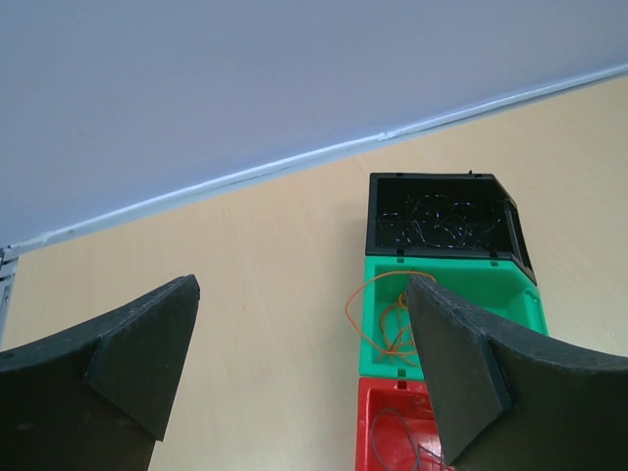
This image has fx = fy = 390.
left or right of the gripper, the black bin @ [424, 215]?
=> Right
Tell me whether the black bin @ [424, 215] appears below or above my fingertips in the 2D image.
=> Above
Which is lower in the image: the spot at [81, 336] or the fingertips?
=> The spot at [81, 336]
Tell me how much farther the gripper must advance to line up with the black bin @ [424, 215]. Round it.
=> 0.24 meters
